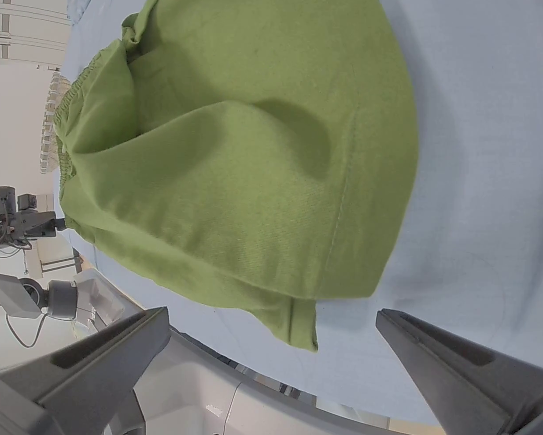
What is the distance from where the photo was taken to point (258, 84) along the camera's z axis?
0.350 ft

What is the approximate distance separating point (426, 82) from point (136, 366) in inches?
5.92

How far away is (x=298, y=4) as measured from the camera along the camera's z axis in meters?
0.087

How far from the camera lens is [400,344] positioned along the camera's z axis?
73mm

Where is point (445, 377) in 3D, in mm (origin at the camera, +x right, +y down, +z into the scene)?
(48, 45, 47)

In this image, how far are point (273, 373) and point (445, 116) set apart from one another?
0.556 ft

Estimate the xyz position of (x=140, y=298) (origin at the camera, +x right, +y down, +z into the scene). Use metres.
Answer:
(-0.154, 0.097, 0.241)

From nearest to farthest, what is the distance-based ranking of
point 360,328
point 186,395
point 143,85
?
point 360,328, point 143,85, point 186,395

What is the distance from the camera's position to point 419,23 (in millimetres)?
65

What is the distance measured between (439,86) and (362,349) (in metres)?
0.121

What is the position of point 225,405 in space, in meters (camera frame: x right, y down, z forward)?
(-0.041, 0.171, 0.173)

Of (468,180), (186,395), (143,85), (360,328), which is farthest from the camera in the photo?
(186,395)

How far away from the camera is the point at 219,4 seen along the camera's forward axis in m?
0.114

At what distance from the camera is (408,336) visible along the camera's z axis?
68 millimetres

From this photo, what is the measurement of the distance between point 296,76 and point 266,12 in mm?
48

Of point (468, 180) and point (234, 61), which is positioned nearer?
point (468, 180)

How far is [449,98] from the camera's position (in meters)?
0.067

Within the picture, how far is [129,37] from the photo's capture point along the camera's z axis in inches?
6.10

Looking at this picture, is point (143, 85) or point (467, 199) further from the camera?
point (143, 85)

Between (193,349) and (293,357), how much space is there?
0.492ft

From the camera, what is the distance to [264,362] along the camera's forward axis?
0.457 ft

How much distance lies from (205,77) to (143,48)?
0.348ft

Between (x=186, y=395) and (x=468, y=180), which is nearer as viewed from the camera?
(x=468, y=180)
